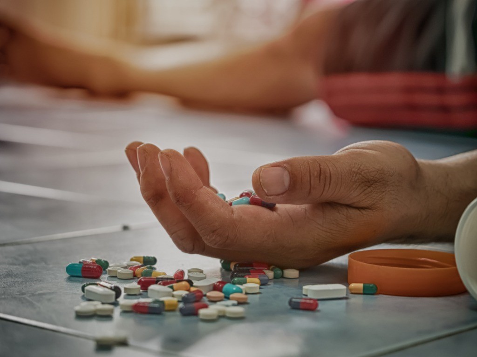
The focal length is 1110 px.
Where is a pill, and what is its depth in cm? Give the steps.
Location: (327, 291)
Endpoints: (308, 292), (345, 290)
Size in pixels = √((345 - 308)² + (292 - 290)²) = 37 px
Real size ≈ 1.7 cm
Depth = focal length × real size / size in pixels = 1110 × 1.7 / 37 = 51.0 cm
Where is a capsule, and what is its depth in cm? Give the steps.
Location: (104, 285)
Endpoints: (83, 283), (120, 290)
Size in pixels = √((120 - 83)² + (290 - 283)²) = 38 px
Real size ≈ 1.7 cm
Depth = focal length × real size / size in pixels = 1110 × 1.7 / 38 = 49.7 cm
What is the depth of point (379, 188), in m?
0.537
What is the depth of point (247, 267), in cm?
54.0
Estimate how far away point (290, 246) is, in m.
0.531
